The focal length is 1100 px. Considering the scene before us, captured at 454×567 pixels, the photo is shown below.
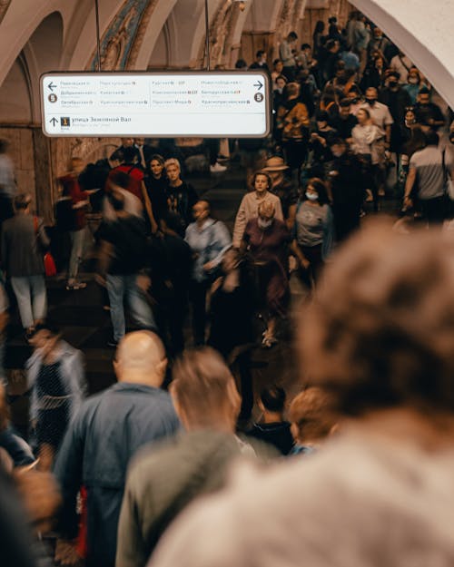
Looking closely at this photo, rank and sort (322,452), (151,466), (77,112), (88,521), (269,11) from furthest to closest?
1. (269,11)
2. (77,112)
3. (88,521)
4. (151,466)
5. (322,452)

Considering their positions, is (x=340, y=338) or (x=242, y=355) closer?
(x=340, y=338)

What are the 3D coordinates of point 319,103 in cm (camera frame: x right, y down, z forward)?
(135, -264, 1619)

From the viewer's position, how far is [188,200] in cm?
973

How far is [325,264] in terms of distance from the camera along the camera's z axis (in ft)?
29.4

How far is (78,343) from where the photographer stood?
9.35 meters

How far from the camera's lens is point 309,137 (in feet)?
48.0

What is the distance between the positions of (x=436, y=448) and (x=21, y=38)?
1132cm

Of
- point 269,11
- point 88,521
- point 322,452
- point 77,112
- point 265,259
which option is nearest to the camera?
point 322,452

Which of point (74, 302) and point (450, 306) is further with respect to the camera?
point (74, 302)

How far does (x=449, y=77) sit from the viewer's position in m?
6.31

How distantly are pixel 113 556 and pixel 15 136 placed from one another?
11432 mm

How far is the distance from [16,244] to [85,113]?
1774 mm

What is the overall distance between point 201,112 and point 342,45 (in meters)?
16.4

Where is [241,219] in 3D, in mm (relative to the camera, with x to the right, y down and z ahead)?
(121, -520, 8883)

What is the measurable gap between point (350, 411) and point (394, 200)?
13877 millimetres

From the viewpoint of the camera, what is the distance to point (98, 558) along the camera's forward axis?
326cm

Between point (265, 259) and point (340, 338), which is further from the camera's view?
point (265, 259)

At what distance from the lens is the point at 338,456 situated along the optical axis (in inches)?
37.3

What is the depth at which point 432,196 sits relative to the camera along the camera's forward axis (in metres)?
10.2

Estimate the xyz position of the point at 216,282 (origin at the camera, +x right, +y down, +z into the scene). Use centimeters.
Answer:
(-7, -1, 690)

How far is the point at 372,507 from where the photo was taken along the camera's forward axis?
89cm

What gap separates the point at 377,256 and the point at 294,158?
44.7ft
